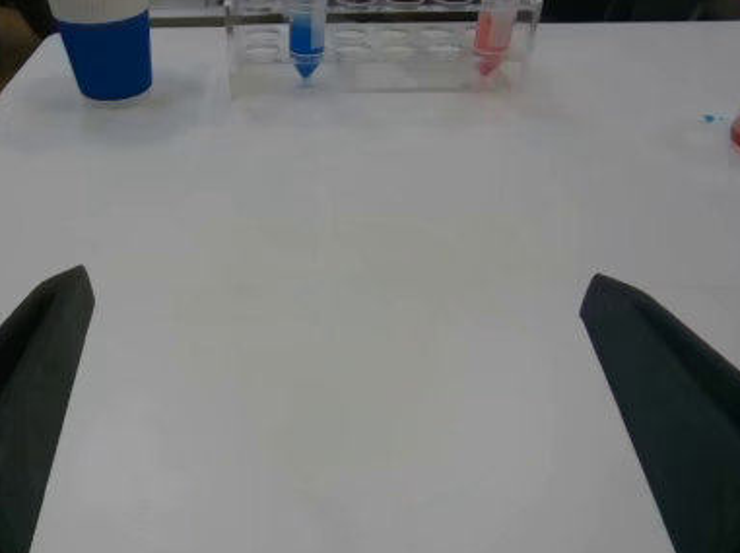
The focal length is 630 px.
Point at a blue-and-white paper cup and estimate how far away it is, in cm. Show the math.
Location: (105, 74)
Endpoints: (62, 36), (148, 33)
Size in pixels = √((148 - 62)² + (36 - 33)²) = 86 px
True size ≈ 6.2 cm
Depth = focal length × true size / size in pixels = 630 × 6.2 / 86 = 45.4 cm
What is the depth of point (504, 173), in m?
0.418
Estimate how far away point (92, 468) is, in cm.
25.7
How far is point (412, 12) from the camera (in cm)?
50.7
